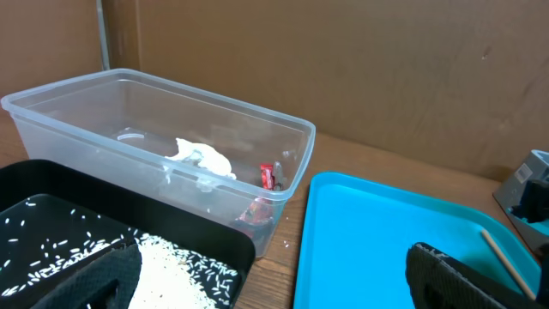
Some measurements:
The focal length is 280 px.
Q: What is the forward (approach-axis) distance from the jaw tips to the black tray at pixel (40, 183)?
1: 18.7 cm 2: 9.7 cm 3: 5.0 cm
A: 1
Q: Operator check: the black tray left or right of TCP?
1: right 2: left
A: 2
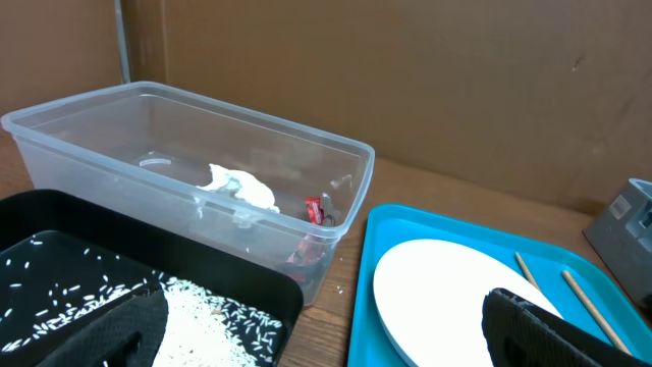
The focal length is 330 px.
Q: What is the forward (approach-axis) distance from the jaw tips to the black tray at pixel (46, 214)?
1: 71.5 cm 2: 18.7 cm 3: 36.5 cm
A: 2
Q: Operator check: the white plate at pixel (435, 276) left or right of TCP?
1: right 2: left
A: 1
